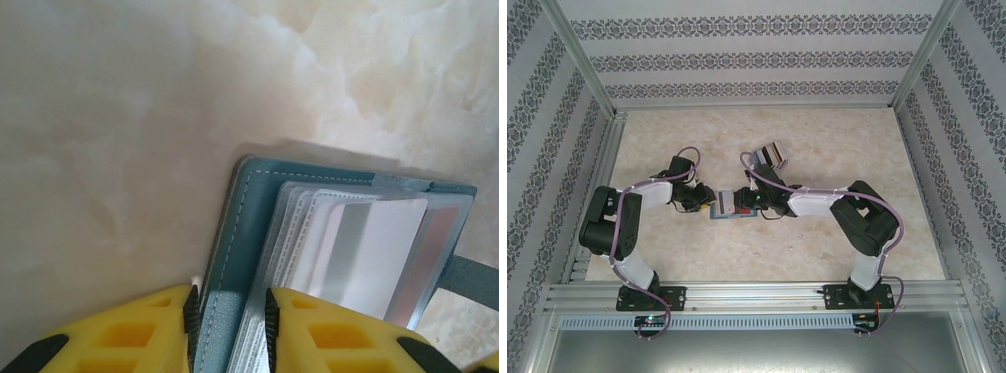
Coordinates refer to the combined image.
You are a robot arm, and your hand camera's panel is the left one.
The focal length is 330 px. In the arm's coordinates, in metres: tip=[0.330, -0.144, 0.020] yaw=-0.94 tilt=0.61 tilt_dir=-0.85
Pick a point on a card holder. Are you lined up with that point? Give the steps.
Card holder: at (237, 221)
Spot straight below the gripper: (229, 299)
Offset right in the picture ~ 0.004 m
Offset up in the picture ~ 0.023 m
Picture right, in the arm's axes = (cos(yaw), sin(yaw)) = (cos(-0.94), sin(-0.94)) = (0.590, -0.808)
Picture up, in the arm's axes = (-sin(yaw), cos(yaw)) = (0.808, 0.590)
Move = offset right * picture right + offset up * picture up = 0.004 * (0.590, -0.808) + 0.023 * (0.808, 0.590) = (0.021, 0.010) m
Goal = tip + move = (0.330, -0.144) + (0.021, 0.010) = (0.351, -0.134) m
Length of the move = sqrt(0.021**2 + 0.010**2) = 0.023 m
Lined up (within 0.02 m)? 0.023 >= 0.02, so no
